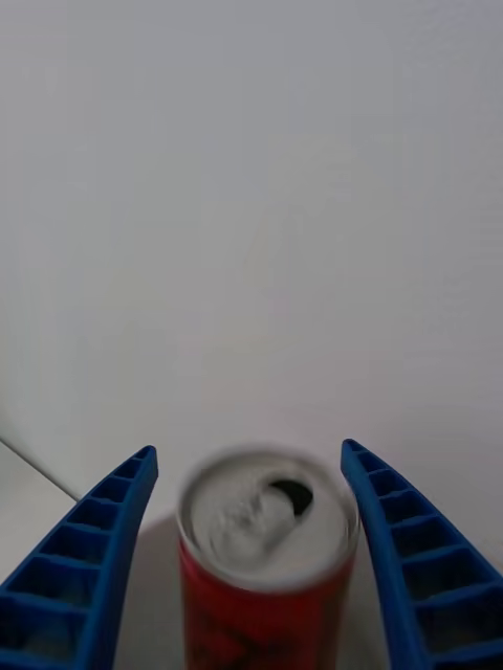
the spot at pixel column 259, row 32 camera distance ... 166 mm
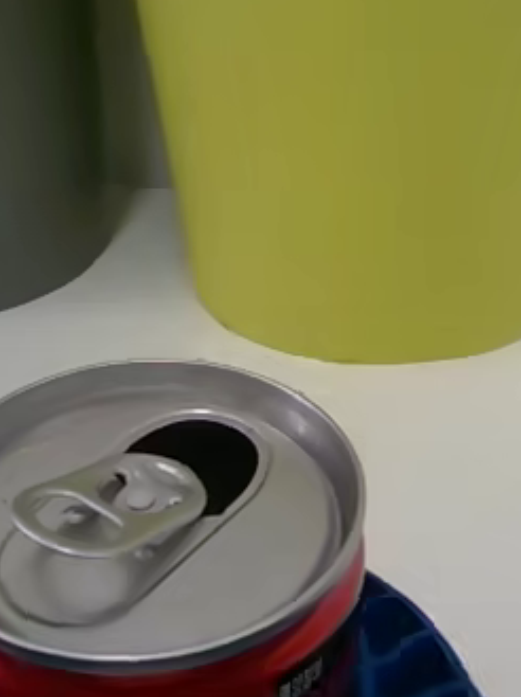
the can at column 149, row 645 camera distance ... 88 mm
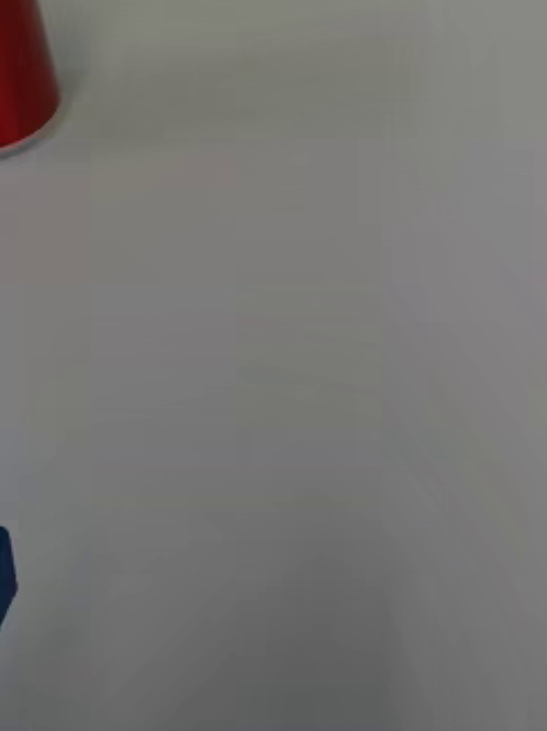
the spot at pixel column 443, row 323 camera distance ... 230 mm
